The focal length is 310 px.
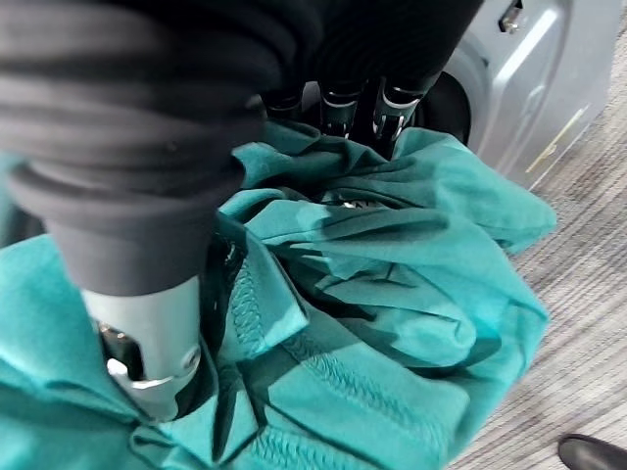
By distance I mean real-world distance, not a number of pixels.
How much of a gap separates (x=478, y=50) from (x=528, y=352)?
8.96 inches

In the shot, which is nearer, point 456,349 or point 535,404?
point 456,349

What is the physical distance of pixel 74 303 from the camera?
8.2cm

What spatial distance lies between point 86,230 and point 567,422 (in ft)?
2.22

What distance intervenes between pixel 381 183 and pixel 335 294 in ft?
0.15

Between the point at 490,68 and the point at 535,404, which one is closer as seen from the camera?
the point at 490,68

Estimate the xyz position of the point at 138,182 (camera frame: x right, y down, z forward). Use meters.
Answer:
(-0.032, -0.013, 0.061)

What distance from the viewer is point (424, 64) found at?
0.271 feet

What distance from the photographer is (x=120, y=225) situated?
61 mm

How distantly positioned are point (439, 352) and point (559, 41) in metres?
0.32

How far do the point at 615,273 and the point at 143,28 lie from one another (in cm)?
63.0

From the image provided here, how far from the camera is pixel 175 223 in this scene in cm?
7.0

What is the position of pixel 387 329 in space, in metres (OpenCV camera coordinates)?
(0.028, 0.025, 0.097)

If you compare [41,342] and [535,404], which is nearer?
[41,342]

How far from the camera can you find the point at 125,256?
0.257 feet

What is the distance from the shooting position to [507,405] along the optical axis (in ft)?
1.72

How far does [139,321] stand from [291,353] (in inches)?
1.70

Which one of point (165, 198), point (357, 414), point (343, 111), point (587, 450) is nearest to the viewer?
point (165, 198)

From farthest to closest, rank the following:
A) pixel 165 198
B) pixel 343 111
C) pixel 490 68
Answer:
1. pixel 490 68
2. pixel 343 111
3. pixel 165 198

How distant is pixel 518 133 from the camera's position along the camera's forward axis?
319 mm

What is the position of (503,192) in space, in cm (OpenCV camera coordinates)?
(6.9, -1.9, 10.4)

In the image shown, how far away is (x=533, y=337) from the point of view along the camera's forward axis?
0.316 feet

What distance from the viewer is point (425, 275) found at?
0.10 meters
